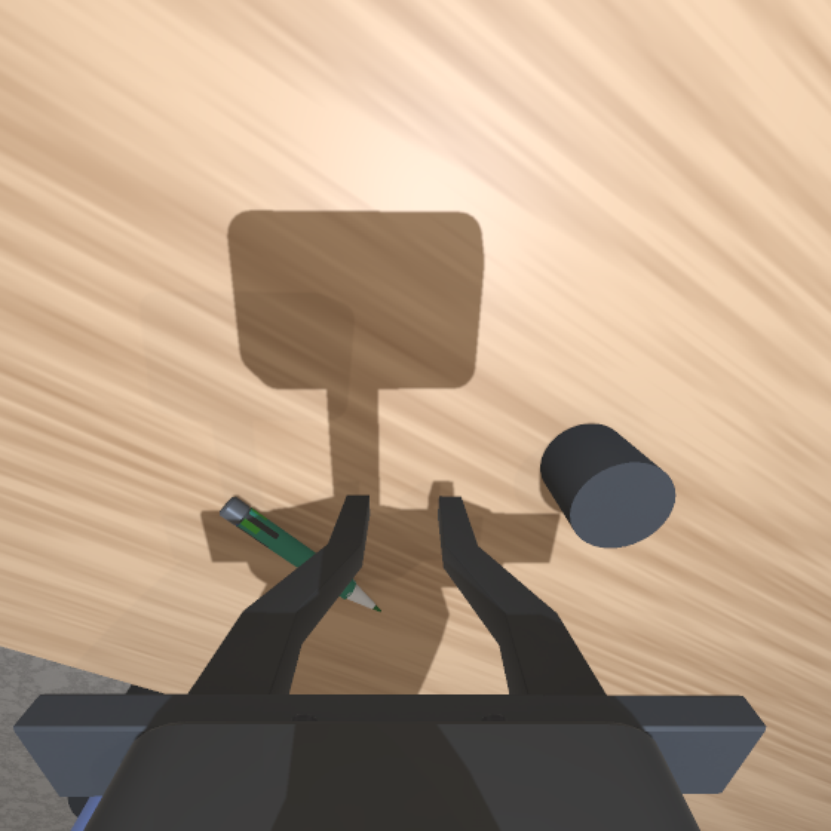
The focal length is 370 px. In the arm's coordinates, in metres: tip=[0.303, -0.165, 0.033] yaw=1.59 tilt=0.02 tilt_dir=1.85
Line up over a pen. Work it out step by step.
Pen: pixel (282, 543)
Where the gripper would land: (404, 480)
Offset right in the image: about -0.052 m
Offset up in the image: about -0.027 m
Image right, in the arm's axes = (cos(yaw), sin(yaw)) = (cos(1.59), sin(1.59)) = (-0.019, 1.000)
Image up, in the arm's axes = (-sin(yaw), cos(yaw)) = (-1.000, -0.019)
Move = offset right * image right + offset up * image up = -0.052 * (-0.019, 1.000) + (-0.027) * (-1.000, -0.019) = (0.028, -0.051) m
Goal = tip + move = (0.303, -0.165) + (0.028, -0.051) = (0.331, -0.216) m
Length of the move = sqrt(0.028^2 + (-0.051)^2) = 0.058 m
Lined up to begin with (within 0.02 m)? 0.058 >= 0.02, so no
